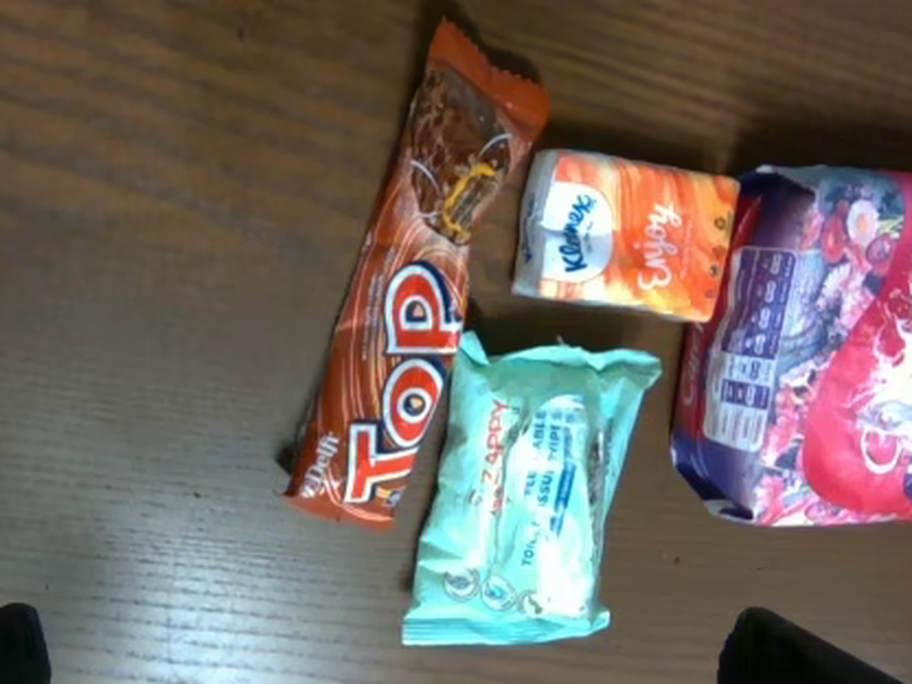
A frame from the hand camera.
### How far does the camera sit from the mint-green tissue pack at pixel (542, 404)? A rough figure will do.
25 cm

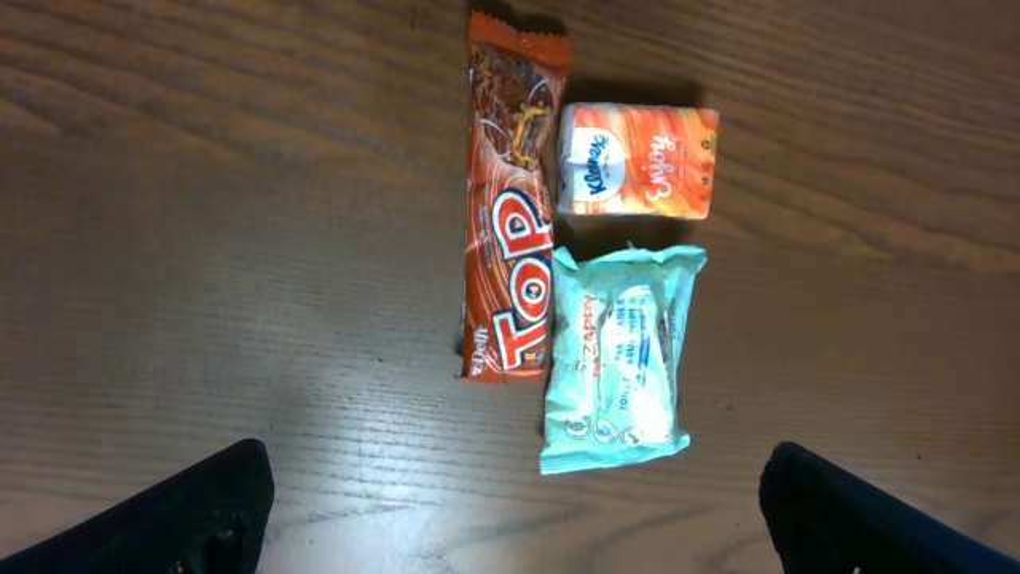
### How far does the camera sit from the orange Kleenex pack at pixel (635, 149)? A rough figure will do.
24 cm

